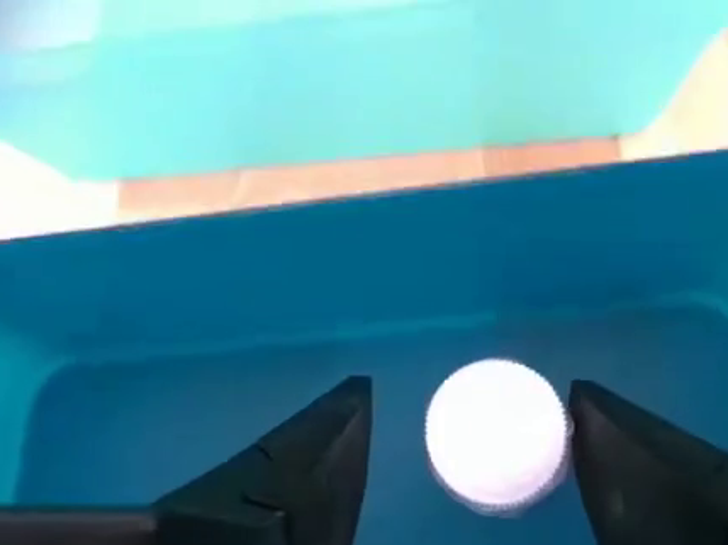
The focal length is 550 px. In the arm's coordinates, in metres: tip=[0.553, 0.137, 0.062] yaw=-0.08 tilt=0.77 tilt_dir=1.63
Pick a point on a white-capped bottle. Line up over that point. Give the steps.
White-capped bottle: pixel (498, 433)
Where the gripper would land: (473, 407)
Gap right in the picture ≈ 0.005 m
Gap up in the picture ≈ -0.007 m
Picture right, in the arm's axes = (cos(yaw), sin(yaw)) = (cos(-0.08), sin(-0.08)) = (0.997, -0.080)
Picture up, in the arm's axes = (-sin(yaw), cos(yaw)) = (0.080, 0.997)
Move = gap right × picture right + gap up × picture up = 0.005 × (0.997, -0.080) + (-0.007) × (0.080, 0.997) = (0.004, -0.007) m
Target = tip + move = (0.553, 0.137) + (0.004, -0.007) = (0.557, 0.130) m
Distance to move = √(0.004² + (-0.007)²) = 0.008 m
Already lined up (within 0.02 m)? 0.008 < 0.02, so yes
